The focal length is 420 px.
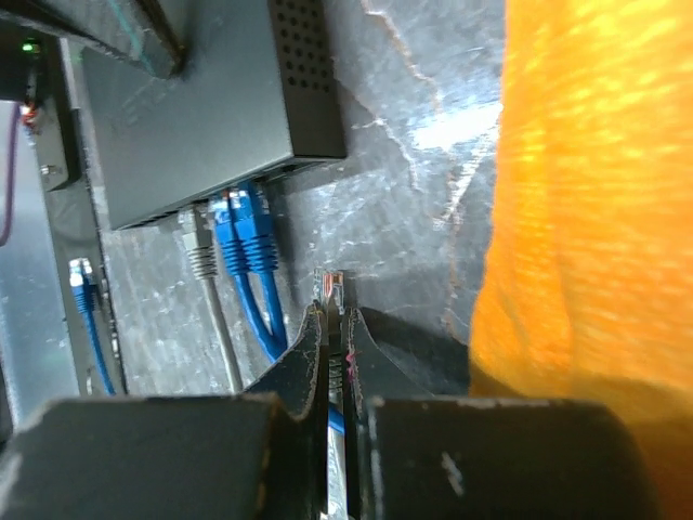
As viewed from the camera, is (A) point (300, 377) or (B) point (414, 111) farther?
(B) point (414, 111)

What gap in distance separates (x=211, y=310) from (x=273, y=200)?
0.201ft

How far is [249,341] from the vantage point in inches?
8.04

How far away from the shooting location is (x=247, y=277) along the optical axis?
0.175 metres

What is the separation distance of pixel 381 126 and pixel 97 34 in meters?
0.106

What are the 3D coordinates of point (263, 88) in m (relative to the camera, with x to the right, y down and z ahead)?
(-0.025, -0.054, 0.133)

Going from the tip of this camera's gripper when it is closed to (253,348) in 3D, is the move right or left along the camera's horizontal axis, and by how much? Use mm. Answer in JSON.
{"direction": "left", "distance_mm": 42}

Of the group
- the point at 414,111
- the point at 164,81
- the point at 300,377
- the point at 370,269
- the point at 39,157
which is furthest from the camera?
the point at 39,157

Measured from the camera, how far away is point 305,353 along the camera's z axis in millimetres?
101

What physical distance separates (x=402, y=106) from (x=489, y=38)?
0.100 ft

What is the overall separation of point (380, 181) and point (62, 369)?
45.0 centimetres

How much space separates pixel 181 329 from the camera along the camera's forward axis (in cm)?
25.2

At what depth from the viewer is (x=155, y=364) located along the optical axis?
28.7cm

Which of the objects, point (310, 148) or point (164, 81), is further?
point (164, 81)

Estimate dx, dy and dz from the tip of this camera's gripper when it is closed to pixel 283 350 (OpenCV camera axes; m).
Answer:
(-0.023, 0.015, 0.021)

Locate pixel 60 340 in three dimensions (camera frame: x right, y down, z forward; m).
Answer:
(-0.291, 0.081, 0.429)

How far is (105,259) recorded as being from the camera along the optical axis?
0.323m

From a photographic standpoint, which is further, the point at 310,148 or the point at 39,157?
the point at 39,157

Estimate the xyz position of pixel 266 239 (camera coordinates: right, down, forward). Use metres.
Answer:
(-0.030, -0.008, 0.164)

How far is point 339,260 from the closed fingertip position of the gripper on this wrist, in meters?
0.022

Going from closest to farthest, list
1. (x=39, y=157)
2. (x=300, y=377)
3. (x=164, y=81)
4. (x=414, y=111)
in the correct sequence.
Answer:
(x=300, y=377) < (x=414, y=111) < (x=164, y=81) < (x=39, y=157)

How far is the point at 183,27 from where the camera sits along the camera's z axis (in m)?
0.159

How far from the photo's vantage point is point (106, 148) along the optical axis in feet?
0.736

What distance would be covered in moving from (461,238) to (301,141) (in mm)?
57

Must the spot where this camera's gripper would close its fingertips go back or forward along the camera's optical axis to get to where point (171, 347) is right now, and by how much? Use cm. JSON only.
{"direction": "forward", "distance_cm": 11.6}

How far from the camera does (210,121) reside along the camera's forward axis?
15.5 centimetres

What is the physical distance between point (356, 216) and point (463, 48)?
61mm
